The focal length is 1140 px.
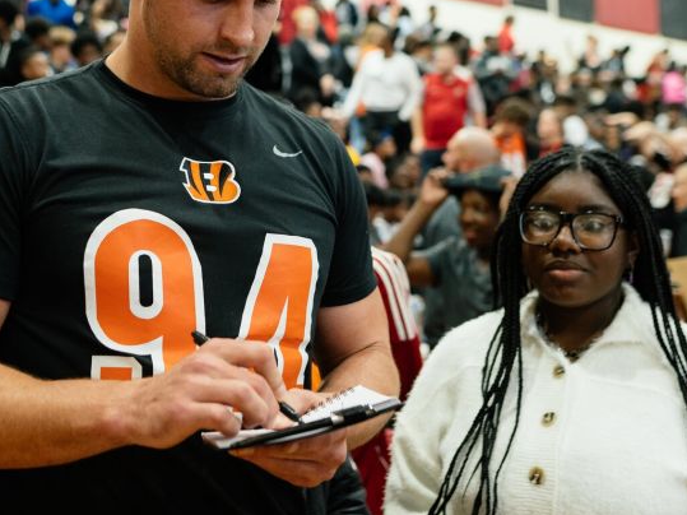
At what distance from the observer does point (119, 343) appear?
1.40 metres

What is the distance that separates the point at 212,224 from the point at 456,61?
10.5 meters

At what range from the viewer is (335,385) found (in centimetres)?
164

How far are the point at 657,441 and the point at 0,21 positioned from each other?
7071 mm

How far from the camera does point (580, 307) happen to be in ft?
6.98

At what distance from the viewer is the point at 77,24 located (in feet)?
29.8

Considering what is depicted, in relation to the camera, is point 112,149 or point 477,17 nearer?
point 112,149

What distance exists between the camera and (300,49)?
30.5 feet

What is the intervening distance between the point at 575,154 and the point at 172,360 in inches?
41.0

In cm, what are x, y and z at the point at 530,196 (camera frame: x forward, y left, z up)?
(217, -34, 11)

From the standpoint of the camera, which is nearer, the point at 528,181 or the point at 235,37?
the point at 235,37

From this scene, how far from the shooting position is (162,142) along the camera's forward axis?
1.49m

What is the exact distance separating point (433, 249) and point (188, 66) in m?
2.85

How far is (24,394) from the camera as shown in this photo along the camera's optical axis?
125 cm

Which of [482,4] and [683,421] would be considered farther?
[482,4]

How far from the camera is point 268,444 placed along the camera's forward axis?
1279mm

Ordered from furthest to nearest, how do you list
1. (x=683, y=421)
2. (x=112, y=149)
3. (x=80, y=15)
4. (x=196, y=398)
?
(x=80, y=15) → (x=683, y=421) → (x=112, y=149) → (x=196, y=398)

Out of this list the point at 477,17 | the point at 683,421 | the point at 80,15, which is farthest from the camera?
the point at 477,17

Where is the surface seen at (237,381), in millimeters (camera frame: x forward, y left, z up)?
(1221, 114, -133)

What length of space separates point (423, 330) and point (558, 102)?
6694 millimetres

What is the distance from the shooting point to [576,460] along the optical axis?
197 cm

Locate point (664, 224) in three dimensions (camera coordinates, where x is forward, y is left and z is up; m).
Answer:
(4.65, -1.25, 0.13)

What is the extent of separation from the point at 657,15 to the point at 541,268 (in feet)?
63.2
